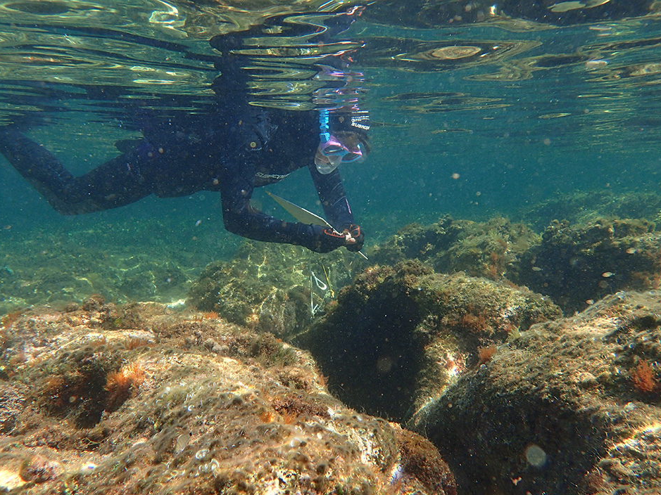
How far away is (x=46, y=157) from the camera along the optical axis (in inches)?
340

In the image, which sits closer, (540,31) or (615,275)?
(615,275)

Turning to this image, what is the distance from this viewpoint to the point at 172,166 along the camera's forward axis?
7535 millimetres

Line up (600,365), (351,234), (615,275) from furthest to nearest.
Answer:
1. (615,275)
2. (351,234)
3. (600,365)

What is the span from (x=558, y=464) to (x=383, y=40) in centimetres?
1123

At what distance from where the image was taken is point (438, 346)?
13.6 feet

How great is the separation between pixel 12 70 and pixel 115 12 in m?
6.75

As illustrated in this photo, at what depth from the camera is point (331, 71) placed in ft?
39.0

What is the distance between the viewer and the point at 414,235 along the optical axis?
41.8 feet

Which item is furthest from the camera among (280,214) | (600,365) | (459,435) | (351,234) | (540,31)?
(280,214)

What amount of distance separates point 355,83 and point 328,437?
47.1ft

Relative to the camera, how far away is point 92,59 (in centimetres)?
1034

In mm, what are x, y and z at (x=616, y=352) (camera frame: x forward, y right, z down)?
(2113, 1771, 652)

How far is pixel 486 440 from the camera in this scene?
2.36 meters

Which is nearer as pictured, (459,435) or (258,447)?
(258,447)

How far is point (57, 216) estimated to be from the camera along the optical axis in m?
52.9

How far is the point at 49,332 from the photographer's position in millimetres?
3966

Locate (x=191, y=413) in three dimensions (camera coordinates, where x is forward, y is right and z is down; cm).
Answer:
(199, -81, 97)

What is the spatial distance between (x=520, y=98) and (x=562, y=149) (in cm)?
2914

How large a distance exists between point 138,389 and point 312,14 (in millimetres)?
8556

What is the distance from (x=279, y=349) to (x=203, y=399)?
2167 mm

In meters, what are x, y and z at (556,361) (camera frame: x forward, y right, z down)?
(2.27, 1.51, 0.76)

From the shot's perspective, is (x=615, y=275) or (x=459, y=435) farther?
(x=615, y=275)
